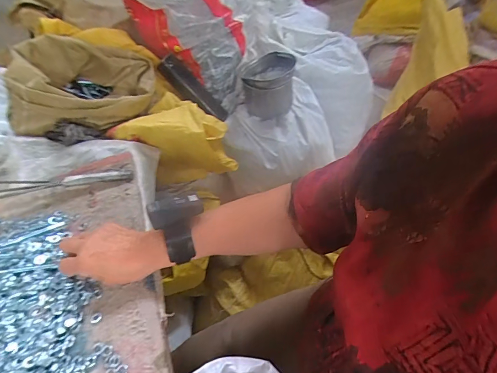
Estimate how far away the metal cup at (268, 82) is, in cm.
89.6
